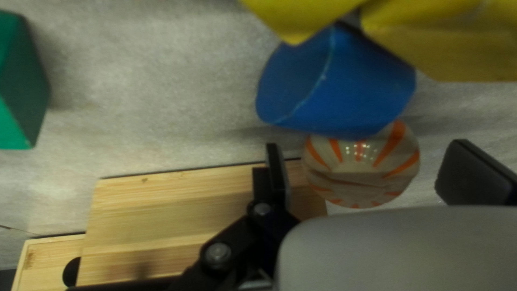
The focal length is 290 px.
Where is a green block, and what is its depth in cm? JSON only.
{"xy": [22, 81], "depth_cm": 9.0}
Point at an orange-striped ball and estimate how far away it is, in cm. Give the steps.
Pixel: (358, 175)
Edges: (306, 177), (419, 157)
Size in the image = √((419 − 306)² + (177 − 157)²) = 115 px
Physical size ≈ 5.2 cm
Distance = focal length × physical size ÷ size in the image = 290 × 5.2 ÷ 115 = 13.1 cm
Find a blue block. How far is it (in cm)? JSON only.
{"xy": [345, 86], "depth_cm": 8.8}
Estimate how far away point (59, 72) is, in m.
0.11
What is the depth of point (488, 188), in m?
0.12
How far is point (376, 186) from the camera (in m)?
0.13
